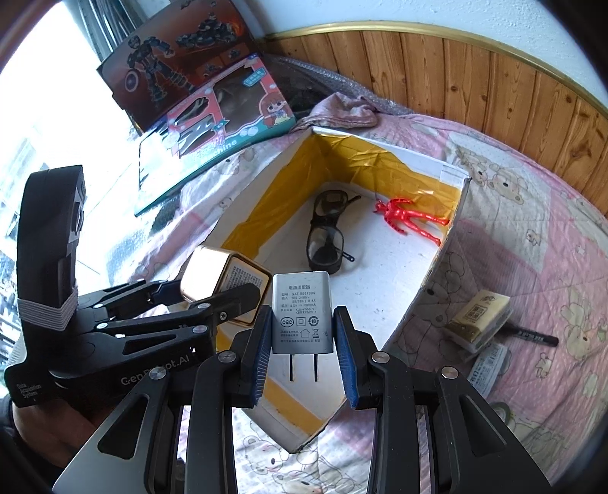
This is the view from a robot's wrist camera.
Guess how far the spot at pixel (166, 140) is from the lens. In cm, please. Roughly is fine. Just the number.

53

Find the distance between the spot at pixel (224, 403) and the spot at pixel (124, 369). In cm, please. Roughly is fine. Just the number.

5

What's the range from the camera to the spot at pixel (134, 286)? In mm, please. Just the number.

157

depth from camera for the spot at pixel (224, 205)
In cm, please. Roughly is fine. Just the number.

46

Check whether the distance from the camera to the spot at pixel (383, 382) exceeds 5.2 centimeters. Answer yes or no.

Yes.

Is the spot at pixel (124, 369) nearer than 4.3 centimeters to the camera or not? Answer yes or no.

No.

